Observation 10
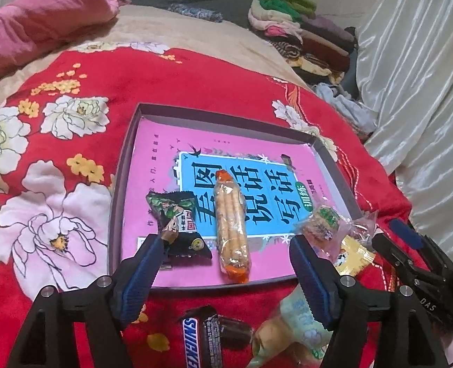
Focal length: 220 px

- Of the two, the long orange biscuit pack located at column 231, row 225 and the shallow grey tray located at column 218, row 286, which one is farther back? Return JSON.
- {"result": "long orange biscuit pack"}
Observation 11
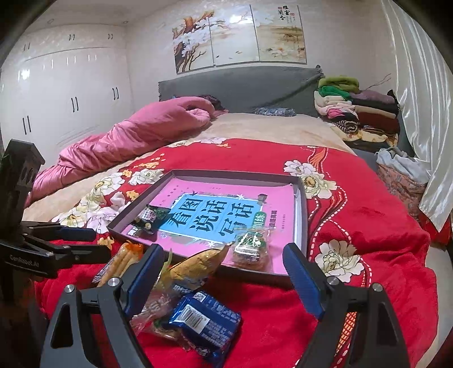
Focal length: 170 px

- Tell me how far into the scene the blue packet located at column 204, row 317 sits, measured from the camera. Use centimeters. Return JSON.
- {"result_cm": 13.3}
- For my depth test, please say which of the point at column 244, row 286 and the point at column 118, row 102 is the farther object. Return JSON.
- {"result": "point at column 118, row 102"}
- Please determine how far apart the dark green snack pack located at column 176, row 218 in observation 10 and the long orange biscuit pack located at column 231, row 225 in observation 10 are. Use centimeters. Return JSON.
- {"result_cm": 4.5}
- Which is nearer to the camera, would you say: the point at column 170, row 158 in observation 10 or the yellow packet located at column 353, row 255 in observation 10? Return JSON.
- {"result": "yellow packet located at column 353, row 255 in observation 10"}
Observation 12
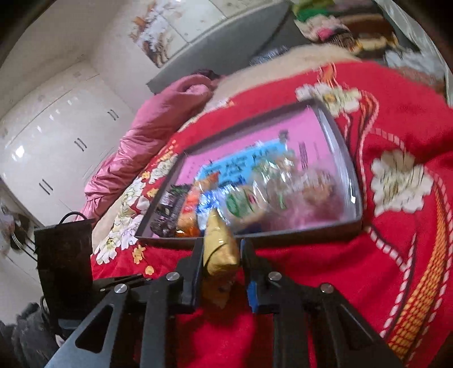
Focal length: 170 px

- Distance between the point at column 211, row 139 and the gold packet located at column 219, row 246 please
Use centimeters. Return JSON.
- {"result_cm": 29.6}
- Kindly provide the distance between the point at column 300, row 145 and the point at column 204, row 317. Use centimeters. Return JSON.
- {"result_cm": 23.3}
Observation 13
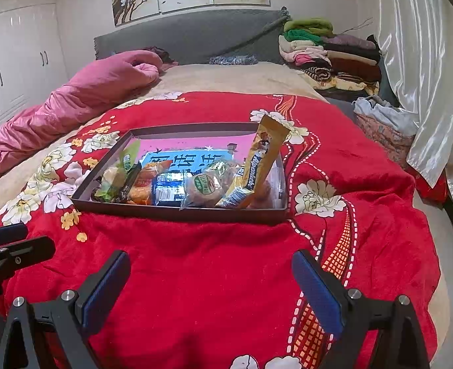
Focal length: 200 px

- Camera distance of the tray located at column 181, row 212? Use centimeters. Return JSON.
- {"result_cm": 22.3}
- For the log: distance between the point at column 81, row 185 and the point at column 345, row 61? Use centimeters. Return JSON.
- {"result_cm": 190.6}
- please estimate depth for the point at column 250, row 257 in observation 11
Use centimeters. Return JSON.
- {"result_cm": 18.4}
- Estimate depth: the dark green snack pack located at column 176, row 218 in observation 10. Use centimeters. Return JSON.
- {"result_cm": 17.2}
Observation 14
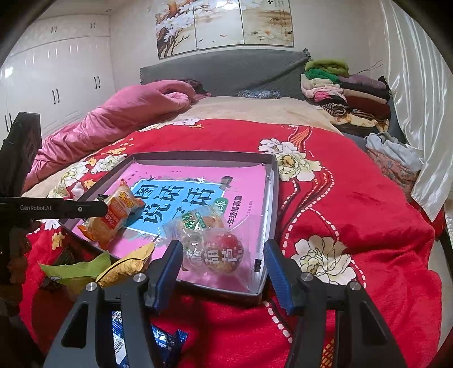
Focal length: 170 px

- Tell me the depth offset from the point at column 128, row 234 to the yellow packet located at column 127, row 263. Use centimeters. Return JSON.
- {"result_cm": -9.8}
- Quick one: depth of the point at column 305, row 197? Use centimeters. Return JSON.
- {"result_cm": 20.1}
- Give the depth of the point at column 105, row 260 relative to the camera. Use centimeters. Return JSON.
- {"result_cm": 12.7}
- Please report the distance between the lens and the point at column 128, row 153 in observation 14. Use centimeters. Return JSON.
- {"result_cm": 41.7}
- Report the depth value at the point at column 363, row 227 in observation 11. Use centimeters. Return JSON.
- {"result_cm": 20.2}
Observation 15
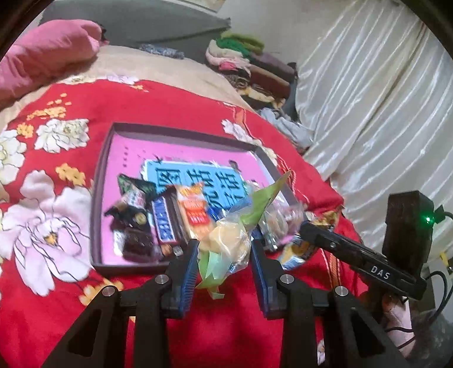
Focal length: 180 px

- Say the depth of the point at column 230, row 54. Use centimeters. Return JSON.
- {"result_cm": 140.3}
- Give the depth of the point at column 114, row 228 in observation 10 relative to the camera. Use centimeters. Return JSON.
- {"result_cm": 15.8}
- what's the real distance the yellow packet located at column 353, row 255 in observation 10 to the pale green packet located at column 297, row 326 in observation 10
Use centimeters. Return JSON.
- {"result_cm": 8.9}
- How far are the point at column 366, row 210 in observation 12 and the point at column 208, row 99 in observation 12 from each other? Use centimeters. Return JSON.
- {"result_cm": 114.3}
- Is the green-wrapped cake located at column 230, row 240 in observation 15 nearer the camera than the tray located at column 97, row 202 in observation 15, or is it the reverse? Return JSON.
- {"result": "green-wrapped cake"}
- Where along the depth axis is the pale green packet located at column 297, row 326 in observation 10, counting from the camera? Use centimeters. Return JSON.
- {"result_cm": 13.7}
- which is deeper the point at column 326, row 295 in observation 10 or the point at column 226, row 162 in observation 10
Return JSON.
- {"result": "point at column 226, row 162 in observation 10"}
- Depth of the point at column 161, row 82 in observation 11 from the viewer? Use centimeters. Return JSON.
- {"result_cm": 206.1}
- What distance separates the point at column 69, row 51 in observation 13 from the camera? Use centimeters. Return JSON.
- {"result_cm": 167.9}
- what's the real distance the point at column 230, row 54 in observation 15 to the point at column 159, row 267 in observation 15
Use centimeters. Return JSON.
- {"result_cm": 180.9}
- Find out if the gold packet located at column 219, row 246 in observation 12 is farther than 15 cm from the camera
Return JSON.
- {"result": false}
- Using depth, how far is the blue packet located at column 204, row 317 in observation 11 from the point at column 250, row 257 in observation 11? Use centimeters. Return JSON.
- {"result_cm": 8.4}
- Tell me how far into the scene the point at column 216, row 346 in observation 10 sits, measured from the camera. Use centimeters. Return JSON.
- {"result_cm": 12.2}
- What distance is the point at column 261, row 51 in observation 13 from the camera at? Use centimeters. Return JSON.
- {"result_cm": 169.7}
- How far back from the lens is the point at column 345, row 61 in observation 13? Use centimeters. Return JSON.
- {"result_cm": 125.7}
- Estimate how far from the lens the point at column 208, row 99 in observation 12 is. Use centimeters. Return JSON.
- {"result_cm": 101.7}
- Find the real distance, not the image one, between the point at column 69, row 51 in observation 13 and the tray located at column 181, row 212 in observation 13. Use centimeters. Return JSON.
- {"result_cm": 314.1}
